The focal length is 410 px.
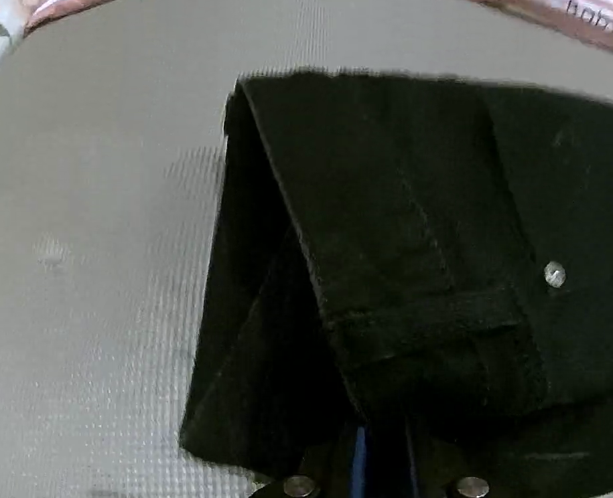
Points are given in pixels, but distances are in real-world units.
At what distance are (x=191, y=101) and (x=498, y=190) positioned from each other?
18.9 centimetres

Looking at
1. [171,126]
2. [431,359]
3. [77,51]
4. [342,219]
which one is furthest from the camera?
[77,51]

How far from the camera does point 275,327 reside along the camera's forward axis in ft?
0.471

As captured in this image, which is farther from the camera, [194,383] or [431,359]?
[194,383]

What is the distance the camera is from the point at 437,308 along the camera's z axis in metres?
0.122

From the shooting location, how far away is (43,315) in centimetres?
16.1

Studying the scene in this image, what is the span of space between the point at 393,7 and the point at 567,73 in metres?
0.184

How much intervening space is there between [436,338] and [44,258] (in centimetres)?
18.3

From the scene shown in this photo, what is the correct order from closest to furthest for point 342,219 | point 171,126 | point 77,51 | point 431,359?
point 431,359 < point 342,219 < point 171,126 < point 77,51

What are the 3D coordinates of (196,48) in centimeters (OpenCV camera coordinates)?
(-8.9, -15.4, 28.4)

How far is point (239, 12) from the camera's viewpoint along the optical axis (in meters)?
0.322

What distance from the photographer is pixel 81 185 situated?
0.203m

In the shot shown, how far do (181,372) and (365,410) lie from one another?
0.078 meters

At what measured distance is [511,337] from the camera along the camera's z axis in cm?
11.5

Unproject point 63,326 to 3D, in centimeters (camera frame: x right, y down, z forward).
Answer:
(-10.9, 3.0, 15.8)

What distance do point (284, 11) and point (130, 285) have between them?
0.280m

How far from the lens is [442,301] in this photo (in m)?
0.124

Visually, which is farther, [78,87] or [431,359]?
[78,87]

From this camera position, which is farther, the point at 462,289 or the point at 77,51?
the point at 77,51

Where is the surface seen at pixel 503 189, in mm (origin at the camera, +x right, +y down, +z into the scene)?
(80, -26, 155)

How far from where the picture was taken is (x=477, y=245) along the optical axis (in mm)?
139

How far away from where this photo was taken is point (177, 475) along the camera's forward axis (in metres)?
0.128

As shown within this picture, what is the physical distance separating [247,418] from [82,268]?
0.109m
